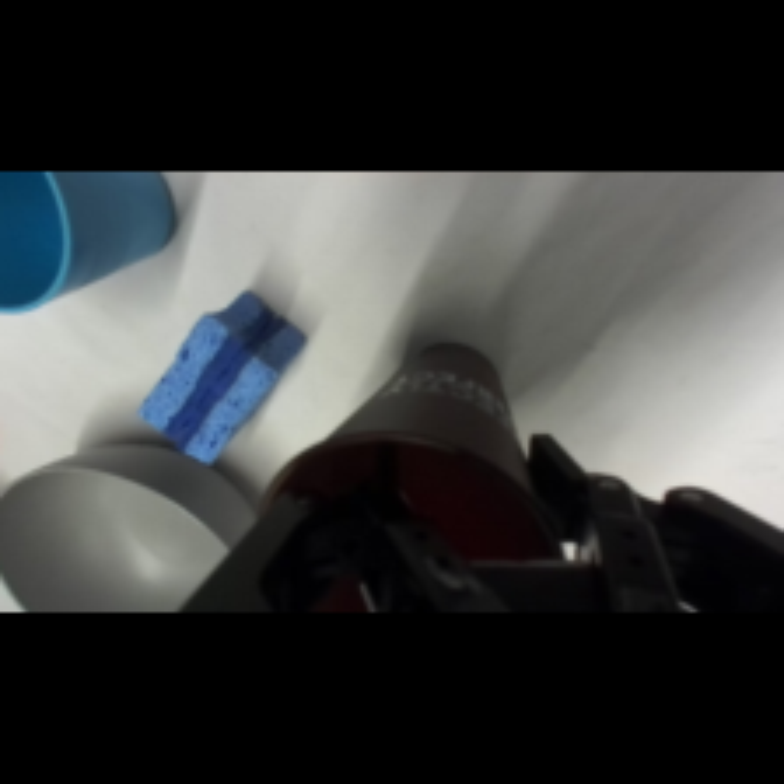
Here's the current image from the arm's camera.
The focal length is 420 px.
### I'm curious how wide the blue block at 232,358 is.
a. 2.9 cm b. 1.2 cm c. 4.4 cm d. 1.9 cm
c

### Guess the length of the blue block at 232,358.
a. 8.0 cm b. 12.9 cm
a

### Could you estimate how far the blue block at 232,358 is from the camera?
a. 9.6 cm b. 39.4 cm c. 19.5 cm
c

